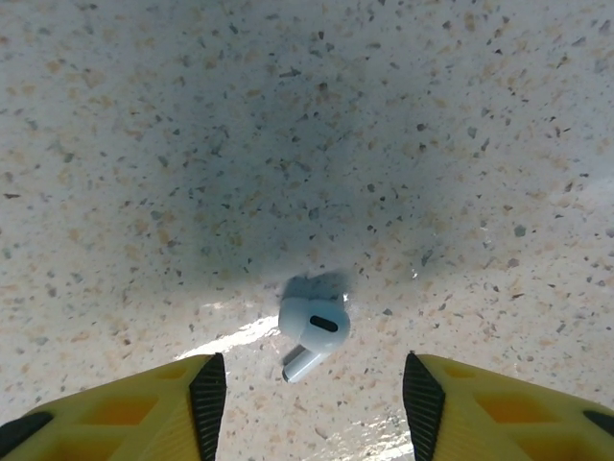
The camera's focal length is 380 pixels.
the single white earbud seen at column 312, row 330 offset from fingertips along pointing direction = 2 cm.
